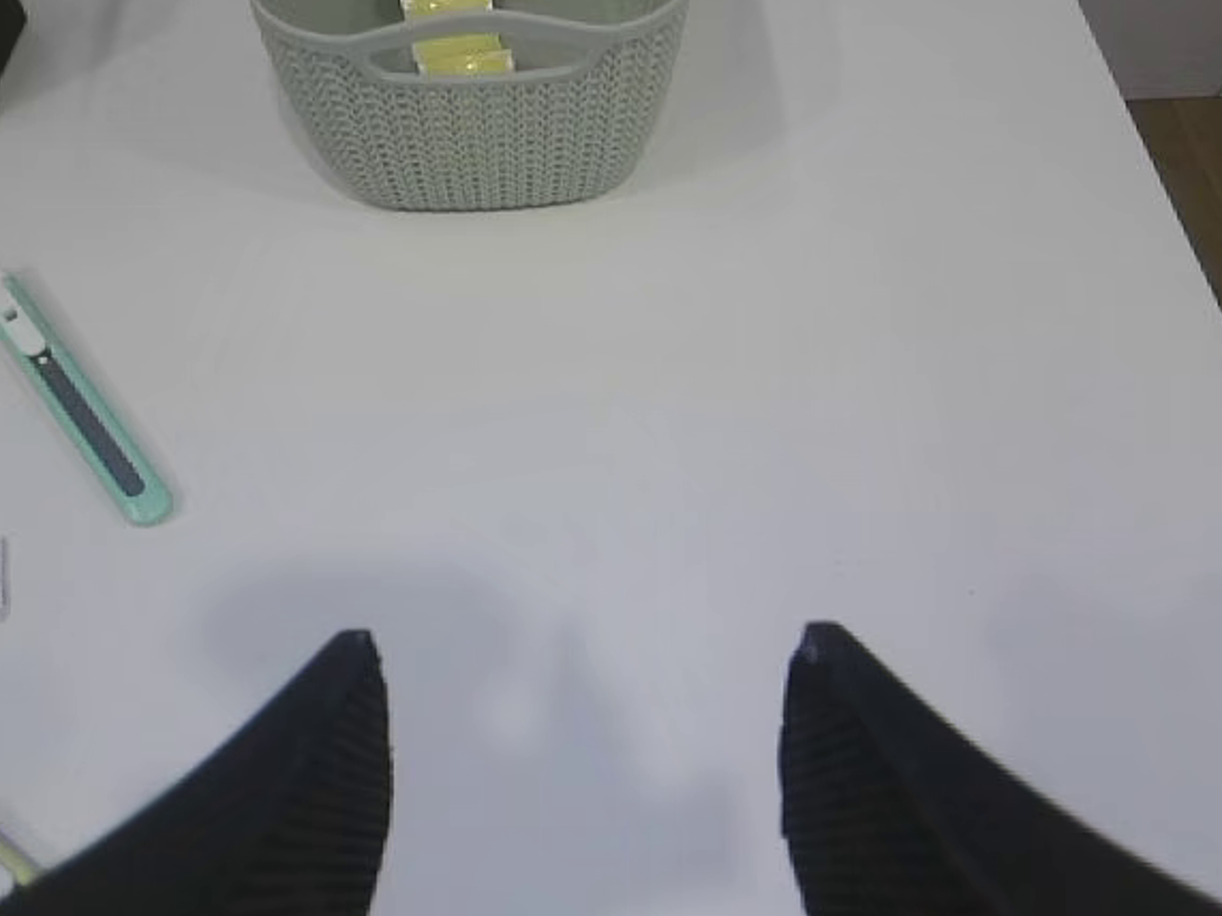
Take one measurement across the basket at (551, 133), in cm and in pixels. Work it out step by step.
True size: about 13.2 cm
Opposite edges: (283, 86), (666, 86)
Size in the image = 666 - 283 = 383 px
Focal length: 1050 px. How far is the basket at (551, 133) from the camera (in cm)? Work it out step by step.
Depth = focal length * true size / size in the image = 1050 * 13.2 / 383 = 36.2 cm
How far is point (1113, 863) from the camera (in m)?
0.073
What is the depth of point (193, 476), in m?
0.352
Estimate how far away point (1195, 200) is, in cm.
142.7
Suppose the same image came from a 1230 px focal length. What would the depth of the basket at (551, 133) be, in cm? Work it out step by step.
Depth = focal length * true size / size in the image = 1230 * 13.2 / 383 = 42.4 cm
